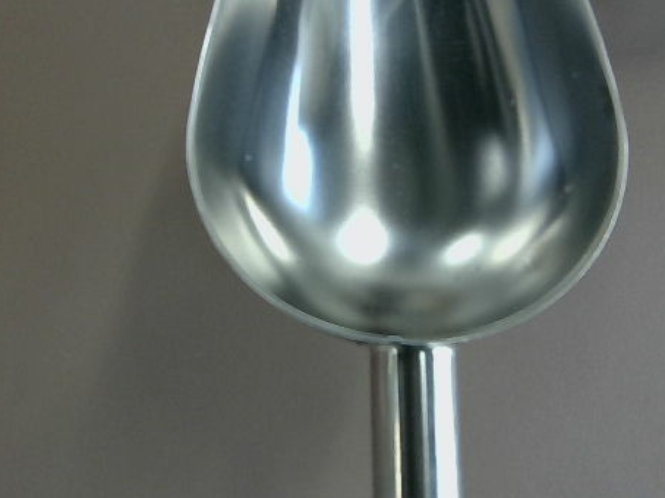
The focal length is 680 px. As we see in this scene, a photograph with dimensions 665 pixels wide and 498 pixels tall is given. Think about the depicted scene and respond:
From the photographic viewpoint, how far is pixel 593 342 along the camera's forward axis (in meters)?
0.29

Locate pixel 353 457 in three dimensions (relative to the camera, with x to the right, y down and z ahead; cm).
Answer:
(0.9, 8.8, 28.9)

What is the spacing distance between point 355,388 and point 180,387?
73mm

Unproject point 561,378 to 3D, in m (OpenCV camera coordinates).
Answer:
(0.098, 0.056, 0.290)

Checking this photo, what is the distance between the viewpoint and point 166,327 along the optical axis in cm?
29.0

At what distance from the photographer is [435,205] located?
13.9 centimetres

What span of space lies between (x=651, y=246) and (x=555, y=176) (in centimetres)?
17.7

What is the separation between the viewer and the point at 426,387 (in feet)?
0.42

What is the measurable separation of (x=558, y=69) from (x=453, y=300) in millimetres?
59

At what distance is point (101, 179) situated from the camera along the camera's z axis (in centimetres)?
29.2

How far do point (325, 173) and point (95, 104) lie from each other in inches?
7.32

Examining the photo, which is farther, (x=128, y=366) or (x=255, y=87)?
(x=128, y=366)

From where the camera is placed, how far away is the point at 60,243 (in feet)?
0.95

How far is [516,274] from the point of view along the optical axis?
5.30 inches

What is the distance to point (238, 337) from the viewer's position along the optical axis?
0.953 ft

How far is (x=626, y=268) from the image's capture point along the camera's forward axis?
0.29m

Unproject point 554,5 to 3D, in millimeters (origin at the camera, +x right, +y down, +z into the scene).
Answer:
(52, -57, 155)

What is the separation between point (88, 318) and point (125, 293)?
0.060 ft

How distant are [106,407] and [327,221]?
0.624 ft

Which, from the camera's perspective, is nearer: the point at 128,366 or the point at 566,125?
the point at 566,125
